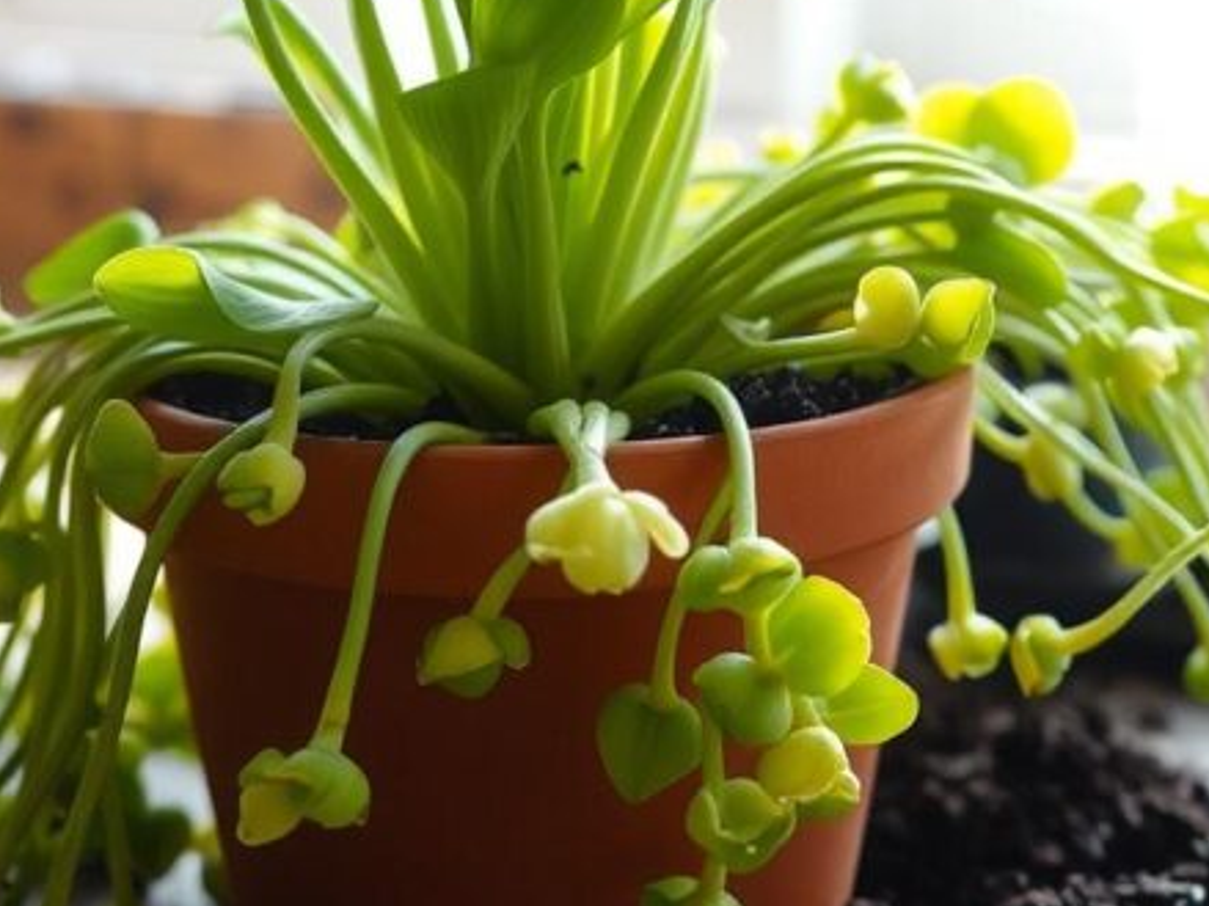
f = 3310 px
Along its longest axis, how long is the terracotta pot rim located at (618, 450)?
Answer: Roughly 118 millimeters
